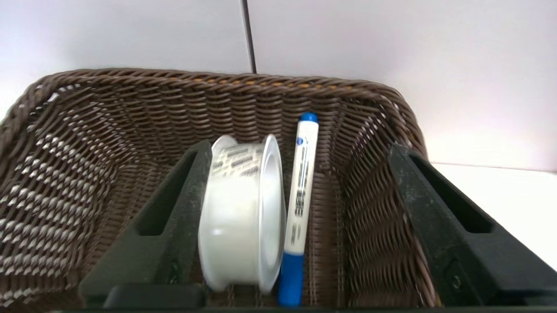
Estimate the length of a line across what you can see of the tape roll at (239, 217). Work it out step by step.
Real size ≈ 8.8 cm
Edge pixels: (238, 283), (246, 143)
Apparent size = √((246 − 238)² + (283 − 143)²) = 140 px
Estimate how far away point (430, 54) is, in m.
0.19
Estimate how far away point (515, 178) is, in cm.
29.0
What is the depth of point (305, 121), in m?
0.22
